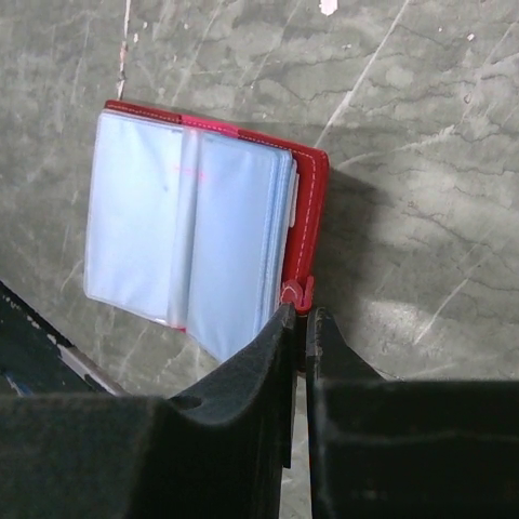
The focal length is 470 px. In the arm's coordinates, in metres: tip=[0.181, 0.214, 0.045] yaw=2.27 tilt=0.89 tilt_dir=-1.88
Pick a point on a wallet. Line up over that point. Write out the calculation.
Wallet: at (209, 189)
Where the gripper would land: (363, 293)
Error right in the image ≈ -0.059 m
Error up in the image ≈ 0.040 m
Image right, in the arm's axes = (cos(yaw), sin(yaw)) = (cos(2.27), sin(2.27)) = (-0.644, 0.765)
Image up, in the arm's axes = (-sin(yaw), cos(yaw)) = (-0.765, -0.644)
Move = error right · image right + error up · image up = -0.059 · (-0.644, 0.765) + 0.040 · (-0.765, -0.644) = (0.007, -0.071) m
Target = tip + move = (0.181, 0.214) + (0.007, -0.071) = (0.188, 0.143) m
Distance to move = √(0.007² + (-0.071)²) = 0.071 m
Lined up before the move (within 0.02 m)? 0.071 ≥ 0.02, so no
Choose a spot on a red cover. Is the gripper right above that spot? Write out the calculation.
Red cover: at (310, 157)
Where the gripper would land: (363, 293)
Error right in the image ≈ -0.014 m
Error up in the image ≈ 0.051 m
Image right, in the arm's axes = (cos(yaw), sin(yaw)) = (cos(2.27), sin(2.27)) = (-0.644, 0.765)
Image up, in the arm's axes = (-sin(yaw), cos(yaw)) = (-0.765, -0.644)
Move = error right · image right + error up · image up = -0.014 · (-0.644, 0.765) + 0.051 · (-0.765, -0.644) = (-0.030, -0.044) m
Target = tip + move = (0.181, 0.214) + (-0.030, -0.044) = (0.151, 0.170) m
Distance to move = √((-0.030)² + (-0.044)²) = 0.053 m
Lined up (within 0.02 m)? 0.053 ≥ 0.02, so no
